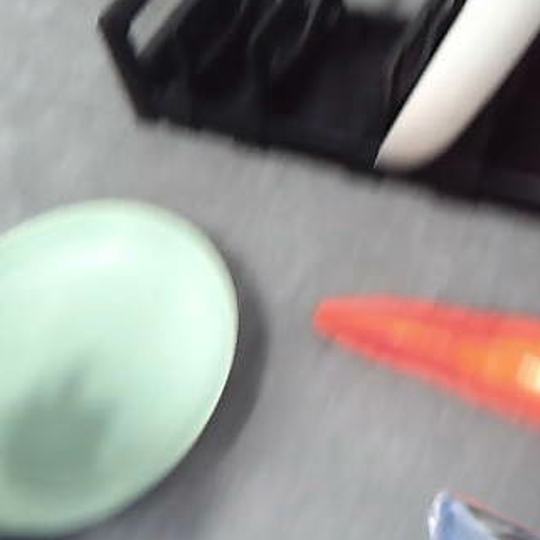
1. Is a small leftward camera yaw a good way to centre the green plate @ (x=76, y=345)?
yes
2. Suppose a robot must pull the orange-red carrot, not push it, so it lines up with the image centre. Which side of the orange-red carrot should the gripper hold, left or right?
left
